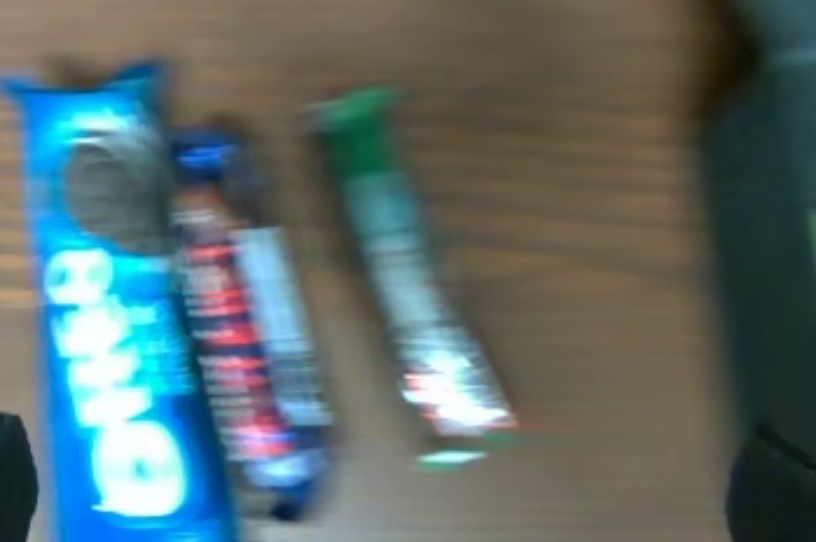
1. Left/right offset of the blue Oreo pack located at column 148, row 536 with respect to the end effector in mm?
Left by 69 mm.
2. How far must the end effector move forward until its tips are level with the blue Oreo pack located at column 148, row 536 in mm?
92 mm.
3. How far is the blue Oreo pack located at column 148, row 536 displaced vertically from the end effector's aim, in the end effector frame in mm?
Down by 128 mm.
